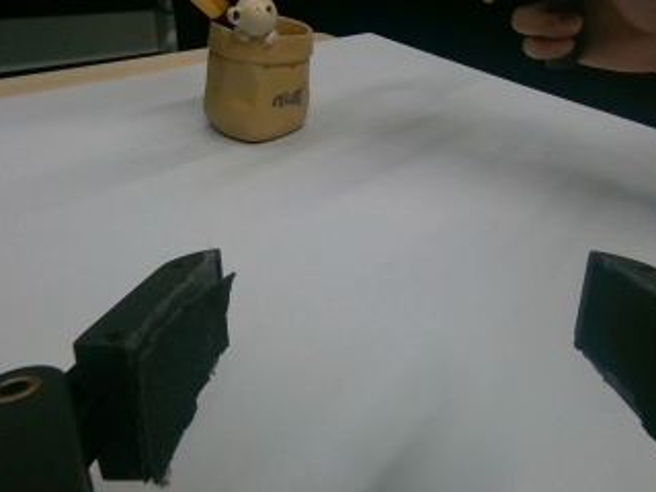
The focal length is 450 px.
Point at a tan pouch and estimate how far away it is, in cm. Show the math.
Pixel: (255, 97)
Edges: (207, 74), (307, 82)
Size in pixels = √((307 − 207)² + (82 − 74)²) = 100 px
Physical size ≈ 7.4 cm
Depth = focal length × physical size / size in pixels = 450 × 7.4 / 100 = 33.3 cm
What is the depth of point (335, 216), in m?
0.287
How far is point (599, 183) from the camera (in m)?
0.388
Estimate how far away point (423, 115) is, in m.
0.444
